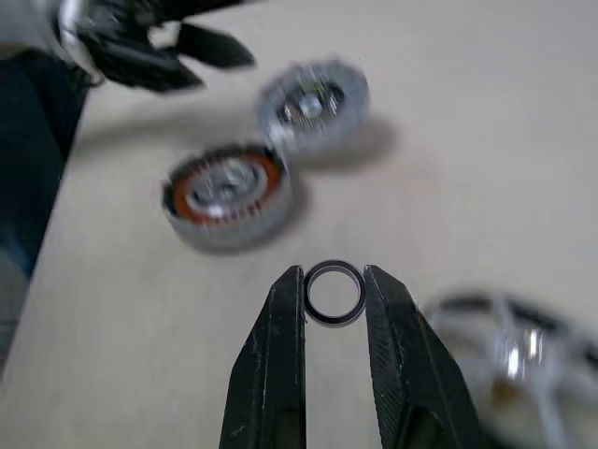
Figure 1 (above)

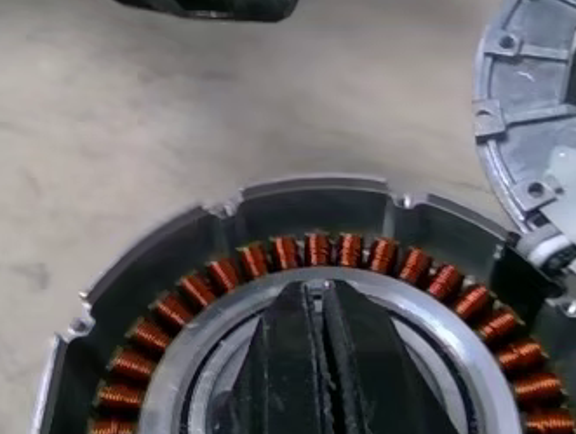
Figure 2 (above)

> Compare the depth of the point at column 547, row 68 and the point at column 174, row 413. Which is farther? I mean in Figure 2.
The point at column 547, row 68.
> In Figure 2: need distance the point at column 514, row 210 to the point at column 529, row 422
35 mm.
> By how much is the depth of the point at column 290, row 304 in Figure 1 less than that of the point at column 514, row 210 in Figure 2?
36 mm.
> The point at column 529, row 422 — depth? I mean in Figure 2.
101 mm.
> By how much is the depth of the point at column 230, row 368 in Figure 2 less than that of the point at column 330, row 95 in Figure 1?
166 mm.
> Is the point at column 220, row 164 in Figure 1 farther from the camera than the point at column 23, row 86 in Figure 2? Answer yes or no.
Yes.
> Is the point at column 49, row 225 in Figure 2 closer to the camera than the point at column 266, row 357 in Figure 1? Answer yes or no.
No.
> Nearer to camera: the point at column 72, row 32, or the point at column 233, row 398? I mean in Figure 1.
The point at column 233, row 398.
